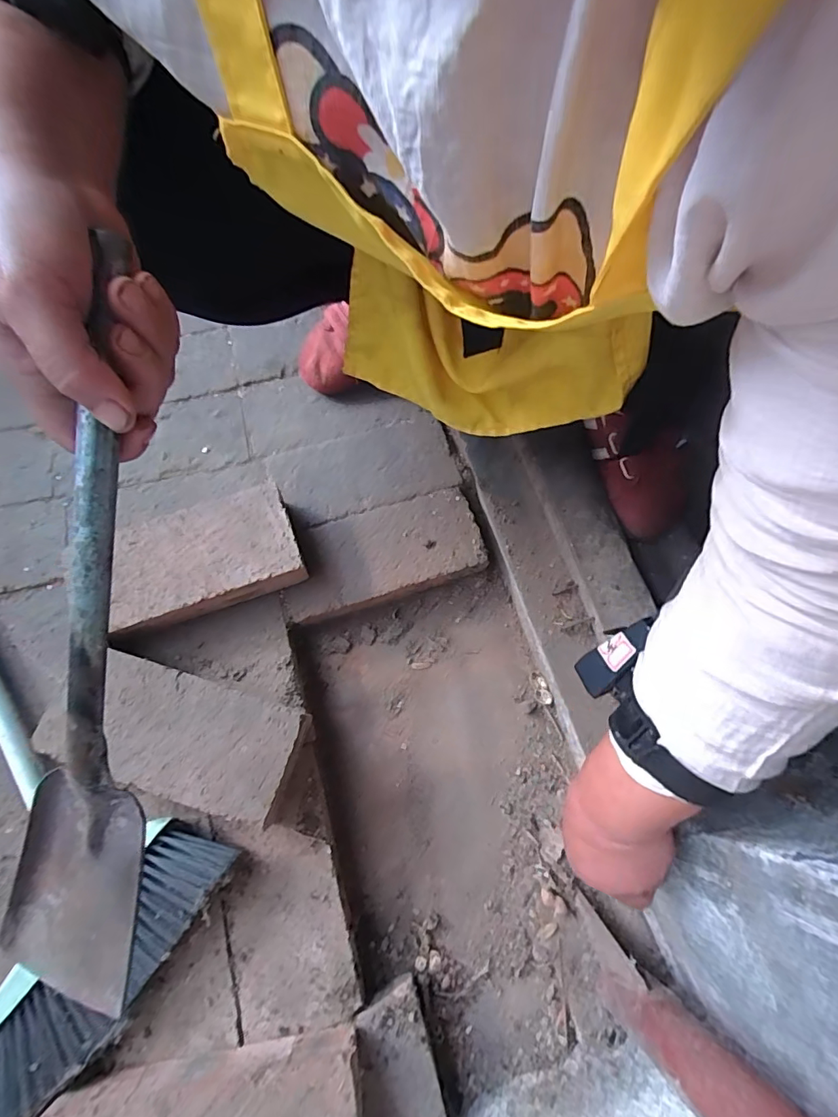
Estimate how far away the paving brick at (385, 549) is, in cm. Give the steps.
Endpoints: (282, 596), (481, 534)
True span ≈ 25.1 cm
Apparent span = √((481 − 282)² + (596 − 534)²) = 208 px
Focal length ≈ 490 px
Depth = focal length × true span / apparent span = 490 × 25.1 / 208 = 59.1 cm
